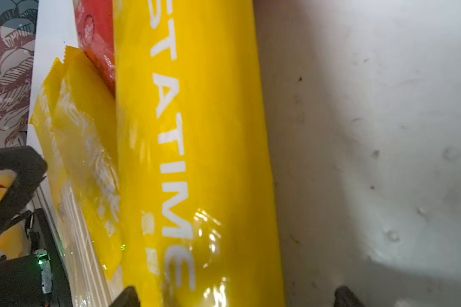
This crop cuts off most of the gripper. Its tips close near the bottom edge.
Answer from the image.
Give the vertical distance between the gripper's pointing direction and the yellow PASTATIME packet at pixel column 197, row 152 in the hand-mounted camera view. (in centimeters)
up by 4.4 centimetres

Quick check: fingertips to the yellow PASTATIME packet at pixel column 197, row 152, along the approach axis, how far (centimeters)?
about 1.6 centimetres

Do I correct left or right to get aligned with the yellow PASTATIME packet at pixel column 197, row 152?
left

